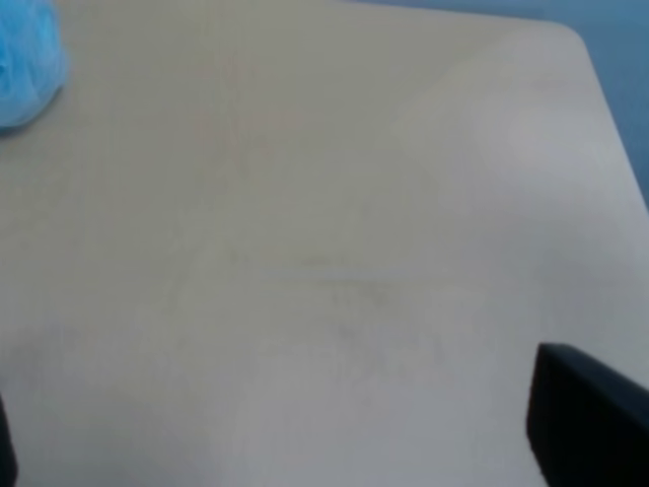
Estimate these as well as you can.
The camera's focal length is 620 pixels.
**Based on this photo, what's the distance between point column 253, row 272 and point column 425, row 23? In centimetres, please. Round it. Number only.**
32

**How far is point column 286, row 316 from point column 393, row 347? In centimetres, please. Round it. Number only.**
7

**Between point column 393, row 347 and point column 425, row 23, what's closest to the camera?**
point column 393, row 347

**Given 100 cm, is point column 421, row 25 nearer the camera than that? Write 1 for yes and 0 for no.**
1

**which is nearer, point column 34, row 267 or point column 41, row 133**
point column 34, row 267

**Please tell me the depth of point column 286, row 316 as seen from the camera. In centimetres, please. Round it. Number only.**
41

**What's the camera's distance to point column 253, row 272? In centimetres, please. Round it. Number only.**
43

